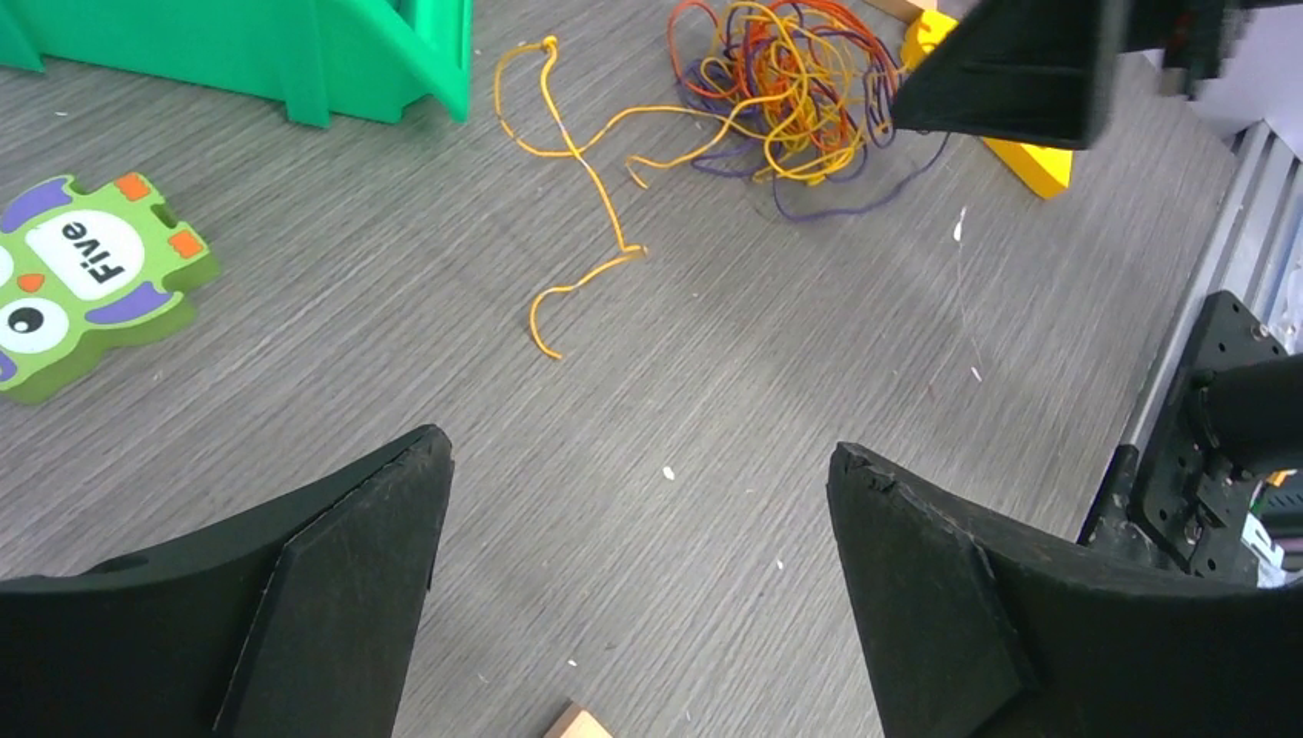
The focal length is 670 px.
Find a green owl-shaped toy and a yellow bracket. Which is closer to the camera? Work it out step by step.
Green owl-shaped toy: at (102, 260), depth ≈ 20.6 cm
Yellow bracket: at (1042, 165), depth ≈ 39.6 cm
Depths: 20.6 < 39.6
Closer: green owl-shaped toy
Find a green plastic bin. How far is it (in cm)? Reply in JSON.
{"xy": [351, 57], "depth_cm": 22.8}
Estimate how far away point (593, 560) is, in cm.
25.3
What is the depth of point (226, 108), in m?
0.250
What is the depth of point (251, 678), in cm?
7.4
